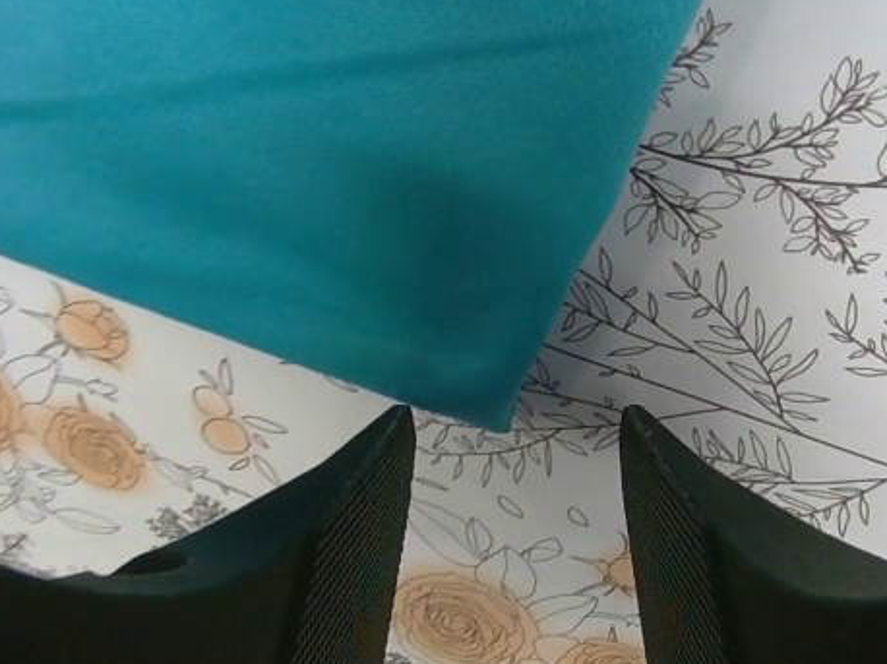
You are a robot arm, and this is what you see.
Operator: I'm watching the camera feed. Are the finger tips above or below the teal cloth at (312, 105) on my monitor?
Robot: The finger tips appear below the teal cloth at (312, 105) in the camera image.
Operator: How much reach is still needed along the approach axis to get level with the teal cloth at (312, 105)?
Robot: Roughly 0.023m ahead of the tips.
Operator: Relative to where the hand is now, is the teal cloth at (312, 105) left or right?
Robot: Confirmed: left.
